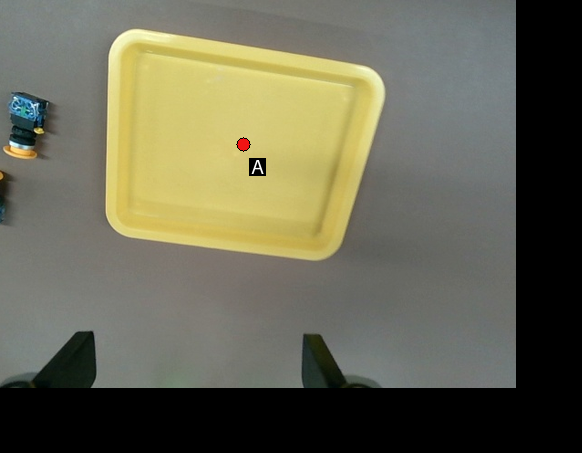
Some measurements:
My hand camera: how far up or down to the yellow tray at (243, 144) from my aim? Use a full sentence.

From the hand camera's perspective, the yellow tray at (243, 144) is offset from the gripper centerline by 0.115 m up.

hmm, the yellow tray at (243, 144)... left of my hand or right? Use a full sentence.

With the gripper as reference, the yellow tray at (243, 144) sits to the right.

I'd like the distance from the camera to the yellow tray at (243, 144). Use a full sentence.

The estimated depth of the yellow tray at (243, 144) from the camera is 0.476 m.

